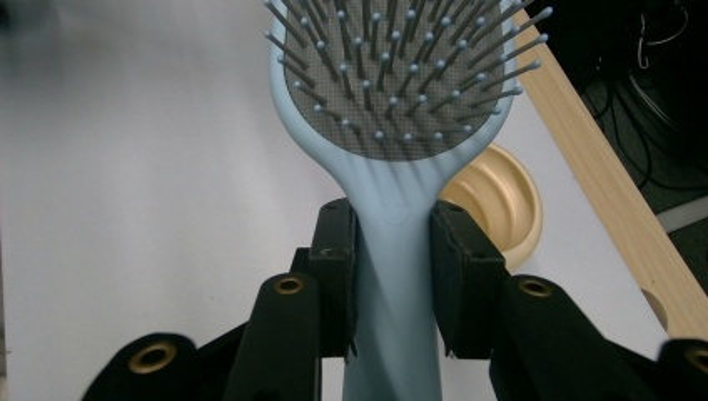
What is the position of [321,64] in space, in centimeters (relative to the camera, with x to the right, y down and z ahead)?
(-0.8, -3.5, 9.4)

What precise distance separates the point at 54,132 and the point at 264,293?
336 millimetres

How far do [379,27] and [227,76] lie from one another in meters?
0.296

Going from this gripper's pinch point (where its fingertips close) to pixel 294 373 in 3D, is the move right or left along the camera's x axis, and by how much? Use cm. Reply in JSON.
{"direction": "left", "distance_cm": 1.7}

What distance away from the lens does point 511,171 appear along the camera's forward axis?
253 mm

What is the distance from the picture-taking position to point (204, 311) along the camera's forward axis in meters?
0.271

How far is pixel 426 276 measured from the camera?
0.090 m

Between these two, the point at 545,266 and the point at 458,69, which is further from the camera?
the point at 545,266

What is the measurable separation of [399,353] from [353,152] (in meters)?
0.050

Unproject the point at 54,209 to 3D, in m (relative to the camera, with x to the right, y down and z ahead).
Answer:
(-0.230, 0.007, 0.277)

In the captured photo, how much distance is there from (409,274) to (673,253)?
457mm

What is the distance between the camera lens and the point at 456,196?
259mm

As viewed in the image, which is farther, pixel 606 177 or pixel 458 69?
pixel 606 177

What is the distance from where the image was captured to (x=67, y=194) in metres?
0.283

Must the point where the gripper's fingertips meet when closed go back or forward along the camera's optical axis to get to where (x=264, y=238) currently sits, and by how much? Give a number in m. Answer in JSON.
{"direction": "forward", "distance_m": 0.187}

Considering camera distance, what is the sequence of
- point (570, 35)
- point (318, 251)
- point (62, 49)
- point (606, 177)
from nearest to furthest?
point (318, 251) → point (62, 49) → point (606, 177) → point (570, 35)

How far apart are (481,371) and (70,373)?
29.8 cm

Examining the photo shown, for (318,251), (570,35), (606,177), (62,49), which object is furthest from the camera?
(570,35)

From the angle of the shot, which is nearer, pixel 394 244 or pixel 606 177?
pixel 394 244

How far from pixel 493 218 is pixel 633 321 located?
0.669 feet

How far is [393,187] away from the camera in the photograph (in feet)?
0.307

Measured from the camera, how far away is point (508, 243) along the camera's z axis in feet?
0.759

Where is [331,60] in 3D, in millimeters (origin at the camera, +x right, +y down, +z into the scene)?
(-6, -36, 93)

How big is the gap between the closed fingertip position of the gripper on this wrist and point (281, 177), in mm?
222

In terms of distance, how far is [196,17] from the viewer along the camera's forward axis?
36.7 cm

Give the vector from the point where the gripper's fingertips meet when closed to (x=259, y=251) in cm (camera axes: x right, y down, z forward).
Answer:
(-8.5, 3.5, 18.2)

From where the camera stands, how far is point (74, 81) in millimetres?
318
